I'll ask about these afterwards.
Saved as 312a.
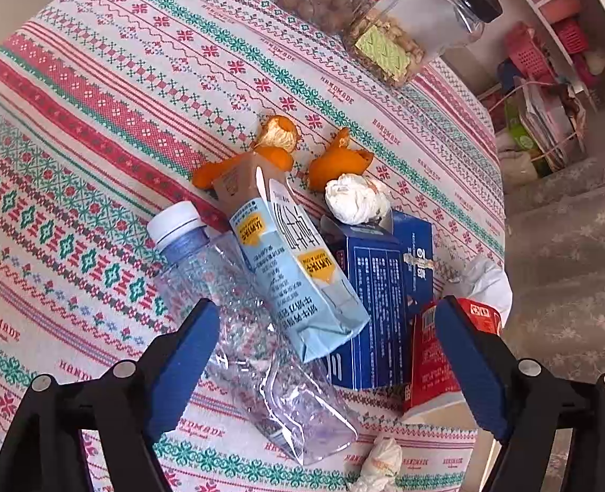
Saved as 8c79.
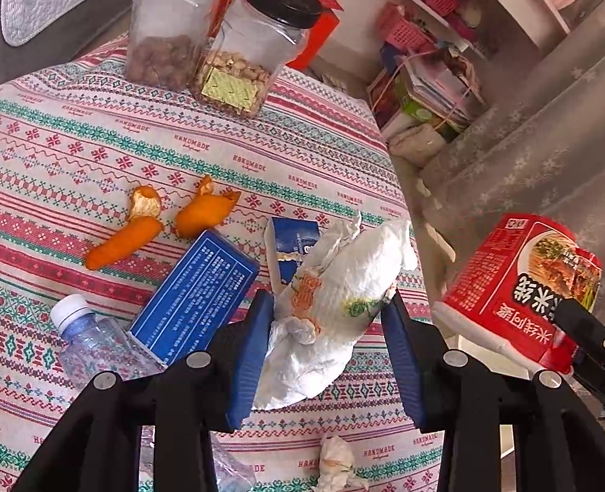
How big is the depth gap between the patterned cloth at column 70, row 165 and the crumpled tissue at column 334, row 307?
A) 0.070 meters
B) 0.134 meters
B
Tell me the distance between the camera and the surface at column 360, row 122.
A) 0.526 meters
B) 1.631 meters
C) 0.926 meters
A
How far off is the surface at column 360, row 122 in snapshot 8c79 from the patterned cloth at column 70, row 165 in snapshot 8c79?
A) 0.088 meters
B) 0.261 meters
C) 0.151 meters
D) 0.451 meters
D
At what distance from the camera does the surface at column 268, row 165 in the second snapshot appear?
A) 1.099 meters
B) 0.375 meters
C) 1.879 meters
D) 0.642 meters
B
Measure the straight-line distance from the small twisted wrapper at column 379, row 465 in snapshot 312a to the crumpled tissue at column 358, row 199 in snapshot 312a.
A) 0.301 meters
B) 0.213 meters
B
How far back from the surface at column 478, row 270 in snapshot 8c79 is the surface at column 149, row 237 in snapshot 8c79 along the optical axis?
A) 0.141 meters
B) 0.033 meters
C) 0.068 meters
C
